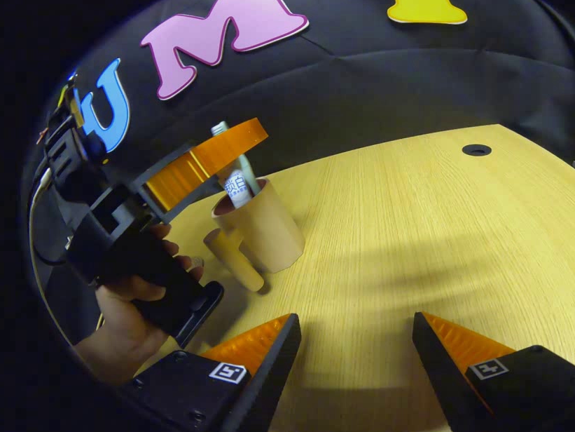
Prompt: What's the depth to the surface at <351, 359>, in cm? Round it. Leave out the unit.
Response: 13

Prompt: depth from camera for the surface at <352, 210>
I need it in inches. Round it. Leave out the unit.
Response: 12

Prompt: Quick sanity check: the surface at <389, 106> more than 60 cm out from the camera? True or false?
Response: False.

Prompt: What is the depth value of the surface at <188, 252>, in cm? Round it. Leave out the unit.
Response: 46

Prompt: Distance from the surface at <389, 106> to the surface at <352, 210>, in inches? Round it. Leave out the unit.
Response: 11

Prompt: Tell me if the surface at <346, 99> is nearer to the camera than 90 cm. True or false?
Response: True.

